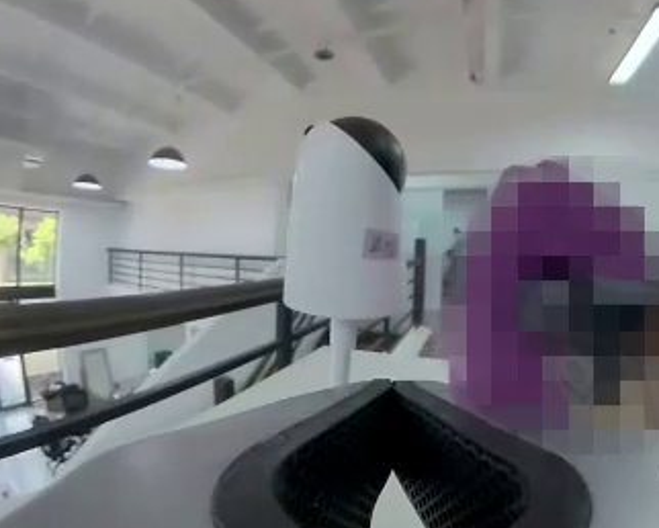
(1) Distance of the point at column 217, row 353 from camera < 200cm? Reply YES or NO.
Solution: NO
(2) What's the depth of the point at column 123, row 121 in this frame?
Solution: About 496cm
(3) What's the camera depth reading for the point at column 404, row 46?
Solution: About 324cm
(4) Please report how much more distance separates the camera from the point at column 252, row 248 than from the point at column 277, row 58.
Solution: About 163cm
(5) distance from the point at column 277, row 58 to the point at column 512, row 95?
Solution: About 339cm
